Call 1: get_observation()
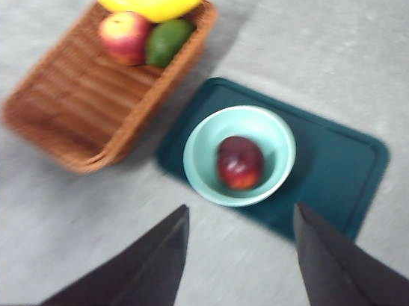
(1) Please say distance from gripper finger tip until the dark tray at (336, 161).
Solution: ~311 mm.
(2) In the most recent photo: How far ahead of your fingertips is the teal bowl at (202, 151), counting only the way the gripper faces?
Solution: ~267 mm.
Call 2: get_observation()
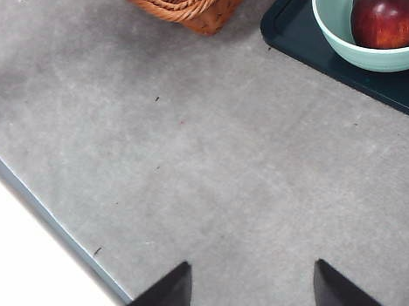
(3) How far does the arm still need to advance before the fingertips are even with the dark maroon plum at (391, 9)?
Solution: ~210 mm.
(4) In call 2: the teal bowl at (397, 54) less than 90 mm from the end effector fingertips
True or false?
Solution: False.
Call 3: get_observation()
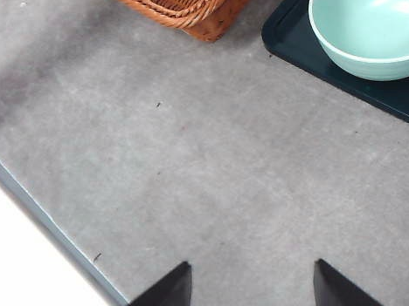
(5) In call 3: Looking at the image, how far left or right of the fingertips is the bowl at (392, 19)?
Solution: Right by 125 mm.
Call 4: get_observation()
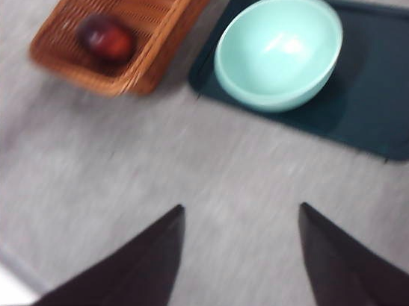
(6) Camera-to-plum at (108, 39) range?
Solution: ~406 mm.
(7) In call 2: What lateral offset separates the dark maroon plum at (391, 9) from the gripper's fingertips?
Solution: Right by 102 mm.
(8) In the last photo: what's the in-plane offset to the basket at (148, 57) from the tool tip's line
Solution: Left by 100 mm, up by 17 mm.
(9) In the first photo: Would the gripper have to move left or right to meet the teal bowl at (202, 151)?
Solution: Left.
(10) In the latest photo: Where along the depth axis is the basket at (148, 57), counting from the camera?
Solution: ~366 mm.
